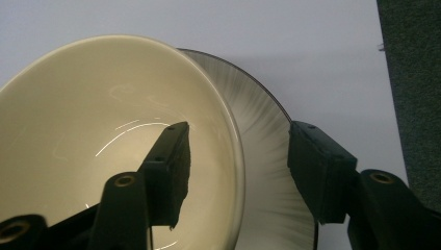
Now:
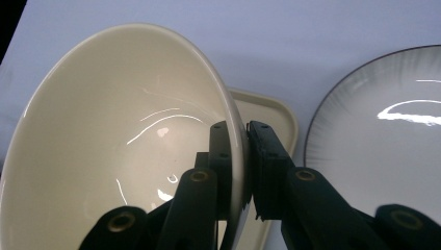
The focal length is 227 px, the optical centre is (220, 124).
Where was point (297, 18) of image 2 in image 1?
[38, 49]
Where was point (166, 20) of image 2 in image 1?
out of view
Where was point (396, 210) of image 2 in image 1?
on the gripper
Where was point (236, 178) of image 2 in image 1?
moved
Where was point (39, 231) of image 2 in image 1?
out of view
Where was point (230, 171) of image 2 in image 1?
on the gripper
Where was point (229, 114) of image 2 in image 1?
moved
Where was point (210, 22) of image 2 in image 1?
out of view
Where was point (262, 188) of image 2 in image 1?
on the gripper
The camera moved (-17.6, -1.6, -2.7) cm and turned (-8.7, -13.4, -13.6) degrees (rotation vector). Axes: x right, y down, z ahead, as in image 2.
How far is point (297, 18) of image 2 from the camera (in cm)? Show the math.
Match in image 1: (38, 49)
Lens distortion: small
With the camera's turn undone = (38, 49) rotated by (8.7, 13.4, 13.6) degrees = (127, -11)
Disparity in x = 127 - 297 = -170 px
Pixels from centre = 127 - 220 = -93 px
Depth = (focal length · move right - pixels from centre · move ahead) / disparity = (227 · (-17.6) - (-93) · (-2.7)) / (-170) = (-3995.2 - 251.1) / (-170) = -4246.3 / (-170) = 25.0 cm
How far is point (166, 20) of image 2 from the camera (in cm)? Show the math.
Match in image 1: out of view, so can't triangulate
Depth ≈ 31.1 cm
